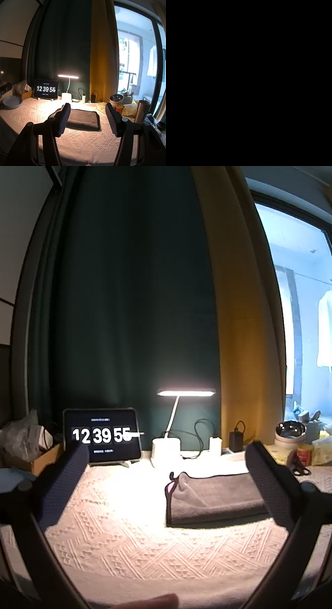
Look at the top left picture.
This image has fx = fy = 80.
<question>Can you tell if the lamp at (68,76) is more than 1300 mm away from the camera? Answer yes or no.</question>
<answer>no</answer>
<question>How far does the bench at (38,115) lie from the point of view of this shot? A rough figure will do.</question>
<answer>~420 mm</answer>
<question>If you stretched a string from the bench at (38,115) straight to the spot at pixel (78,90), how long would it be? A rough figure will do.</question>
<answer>~429 mm</answer>
